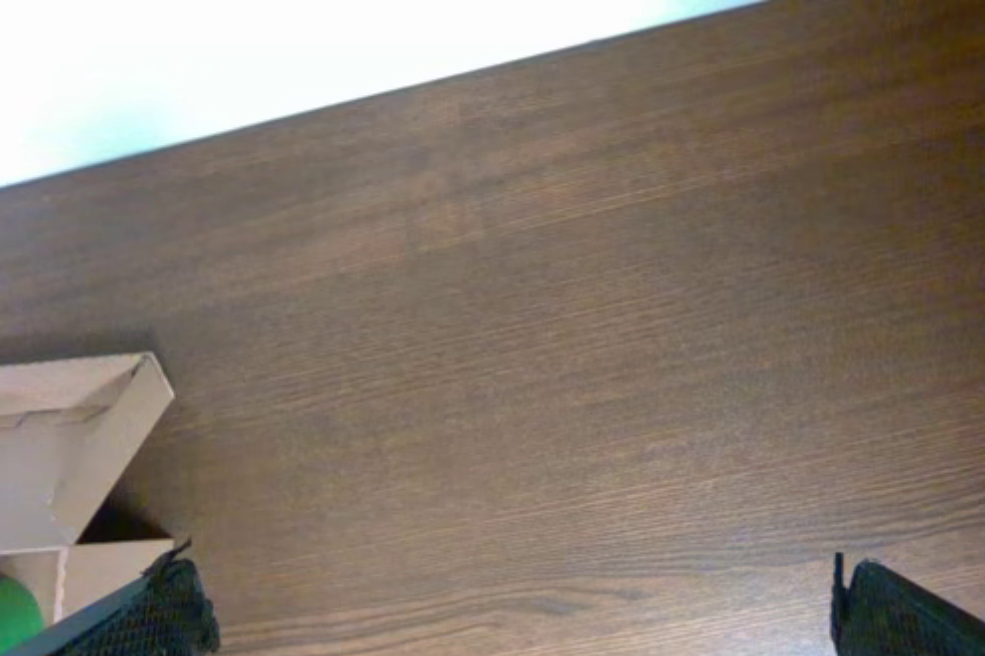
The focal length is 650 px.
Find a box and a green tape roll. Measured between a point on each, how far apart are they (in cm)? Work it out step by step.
Box: pixel (20, 435), depth ≈ 46.1 cm
Green tape roll: pixel (10, 611), depth ≈ 43.4 cm
Difference in the image plane ≈ 11.6 cm
Depth difference = 46.1 − 43.4 = 2.7 cm
Distance = √(difference in the image plane² + depth difference²) = √(11.6² + 2.7²) = 11.9 cm
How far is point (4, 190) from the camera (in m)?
0.545
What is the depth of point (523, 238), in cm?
49.2
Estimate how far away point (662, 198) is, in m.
0.490
